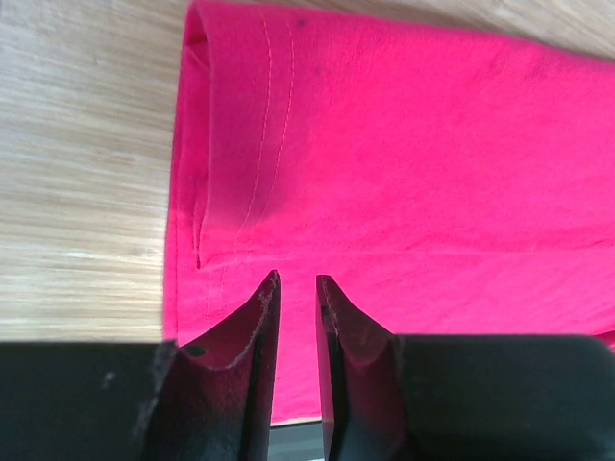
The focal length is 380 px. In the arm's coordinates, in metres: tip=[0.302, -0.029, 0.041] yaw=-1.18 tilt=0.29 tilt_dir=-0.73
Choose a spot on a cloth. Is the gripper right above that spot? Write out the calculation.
Cloth: at (426, 165)
Spot straight below the gripper: (284, 233)
Error right in the picture ≈ 0.064 m
Error up in the picture ≈ 0.026 m
Picture right, in the arm's axes = (cos(yaw), sin(yaw)) = (cos(-1.18), sin(-1.18)) = (0.381, -0.925)
Picture up, in the arm's axes = (-sin(yaw), cos(yaw)) = (0.925, 0.381)
Move = error right · picture right + error up · picture up = 0.064 · (0.381, -0.925) + 0.026 · (0.925, 0.381) = (0.048, -0.049) m
New position = tip + move = (0.302, -0.029) + (0.048, -0.049) = (0.350, -0.078) m
Length of the move = √(0.048² + (-0.049)²) = 0.069 m
Lined up (within 0.02 m)? 0.069 ≥ 0.02, so no
